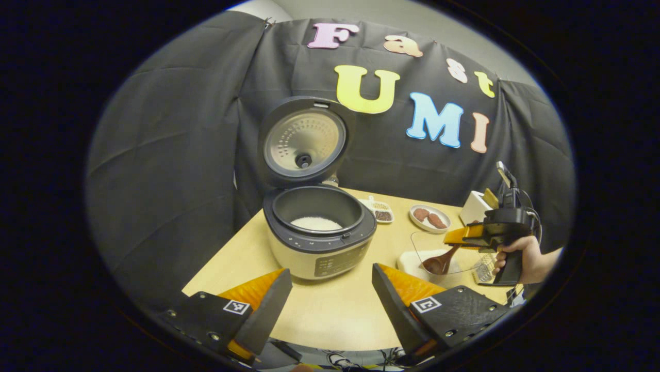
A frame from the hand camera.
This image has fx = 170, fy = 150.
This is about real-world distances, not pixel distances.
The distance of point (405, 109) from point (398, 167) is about 0.374 meters.
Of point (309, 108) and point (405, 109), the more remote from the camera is point (405, 109).
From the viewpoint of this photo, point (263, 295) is 0.089 meters away.
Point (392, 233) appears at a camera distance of 0.531 meters.
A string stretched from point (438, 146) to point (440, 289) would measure 0.981 meters.
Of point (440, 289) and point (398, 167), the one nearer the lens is point (440, 289).
